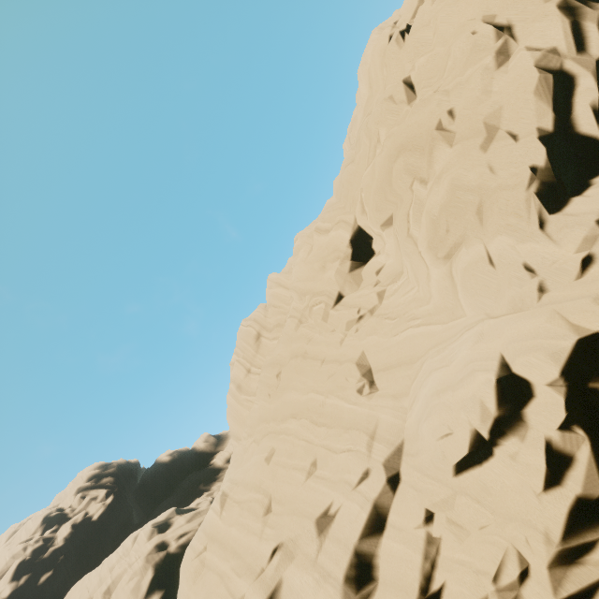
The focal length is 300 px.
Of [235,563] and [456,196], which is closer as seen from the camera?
[456,196]

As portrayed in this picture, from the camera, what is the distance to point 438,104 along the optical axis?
38.5 ft

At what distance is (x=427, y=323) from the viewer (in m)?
13.0

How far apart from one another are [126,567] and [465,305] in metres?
60.6

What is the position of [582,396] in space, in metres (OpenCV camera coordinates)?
(7.44, 2.55, 7.87)

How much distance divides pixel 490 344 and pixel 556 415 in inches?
90.1

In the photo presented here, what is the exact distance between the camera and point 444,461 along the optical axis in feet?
30.2

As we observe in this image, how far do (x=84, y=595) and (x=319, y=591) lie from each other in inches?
2254

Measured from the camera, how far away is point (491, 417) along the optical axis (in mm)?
8336

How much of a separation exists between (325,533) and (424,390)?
6221 mm

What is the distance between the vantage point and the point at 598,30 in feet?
31.6

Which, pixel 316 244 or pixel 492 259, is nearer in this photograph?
pixel 492 259

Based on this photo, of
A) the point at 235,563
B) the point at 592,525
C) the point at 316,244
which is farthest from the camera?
the point at 316,244

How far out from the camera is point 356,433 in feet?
40.6

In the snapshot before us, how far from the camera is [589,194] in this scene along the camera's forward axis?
29.5 ft

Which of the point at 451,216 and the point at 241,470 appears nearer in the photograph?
the point at 451,216

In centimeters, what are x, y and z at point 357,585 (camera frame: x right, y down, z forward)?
(183, 909, 952)

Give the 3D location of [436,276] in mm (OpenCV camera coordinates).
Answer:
(5776, -966, 12617)

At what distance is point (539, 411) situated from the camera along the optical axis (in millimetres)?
8000

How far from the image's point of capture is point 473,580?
8.15 meters

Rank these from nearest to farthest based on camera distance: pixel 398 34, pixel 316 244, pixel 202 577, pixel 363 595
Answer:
pixel 363 595
pixel 202 577
pixel 398 34
pixel 316 244

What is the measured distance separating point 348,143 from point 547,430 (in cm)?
2244

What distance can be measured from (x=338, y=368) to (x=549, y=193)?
11351 millimetres
